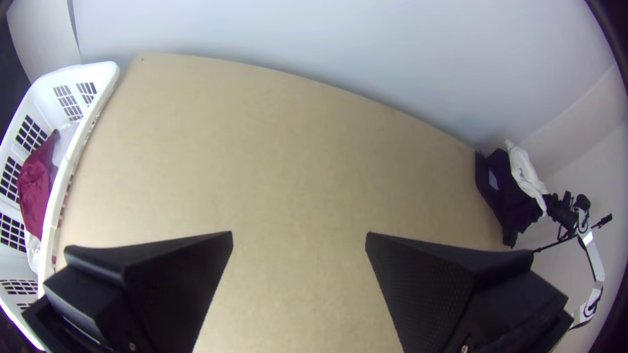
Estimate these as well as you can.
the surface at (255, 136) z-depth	0.36 m
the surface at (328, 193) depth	0.36 m
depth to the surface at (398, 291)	0.07 m
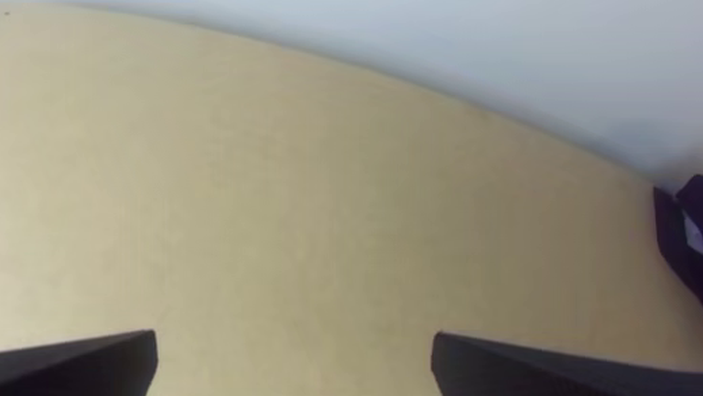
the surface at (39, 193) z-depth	0.30 m
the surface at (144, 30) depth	0.44 m
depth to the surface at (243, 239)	0.35 m
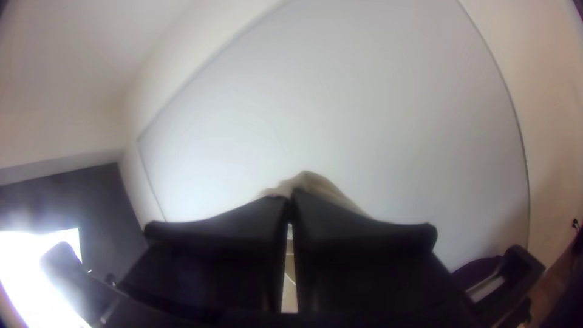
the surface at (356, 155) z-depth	0.66 m
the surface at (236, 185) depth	0.86 m
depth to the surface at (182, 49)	0.92 m
